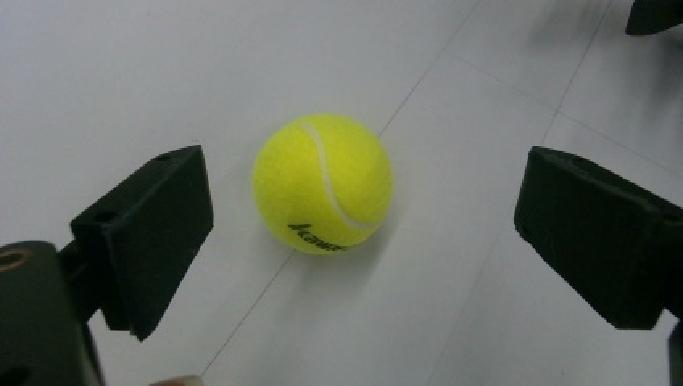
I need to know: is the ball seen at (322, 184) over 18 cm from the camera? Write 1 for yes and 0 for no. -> 0
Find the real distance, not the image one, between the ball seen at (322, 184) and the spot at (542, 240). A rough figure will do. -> Around 8 cm.
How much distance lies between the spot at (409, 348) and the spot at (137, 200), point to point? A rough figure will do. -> 15 cm
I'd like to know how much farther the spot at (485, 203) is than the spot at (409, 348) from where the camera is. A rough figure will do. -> 4 cm.
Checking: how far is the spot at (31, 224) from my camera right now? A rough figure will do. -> Depth: 18 cm.
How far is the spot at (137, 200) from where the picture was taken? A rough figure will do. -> Its depth is about 7 cm.
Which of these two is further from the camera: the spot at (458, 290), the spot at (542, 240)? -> I'd go with the spot at (458, 290).
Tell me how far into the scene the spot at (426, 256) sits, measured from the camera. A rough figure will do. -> It's about 20 cm away.
